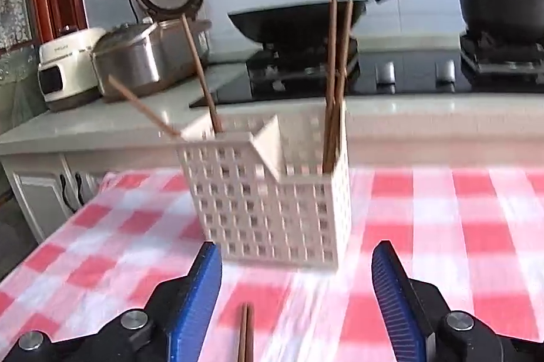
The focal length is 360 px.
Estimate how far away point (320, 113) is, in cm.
35.6
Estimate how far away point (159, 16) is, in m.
1.05
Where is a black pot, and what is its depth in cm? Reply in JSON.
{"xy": [513, 6], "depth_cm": 53.1}
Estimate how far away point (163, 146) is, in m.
0.62
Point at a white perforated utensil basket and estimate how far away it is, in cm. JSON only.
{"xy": [265, 199], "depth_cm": 32.2}
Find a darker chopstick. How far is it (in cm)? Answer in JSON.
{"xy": [216, 120], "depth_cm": 38.3}
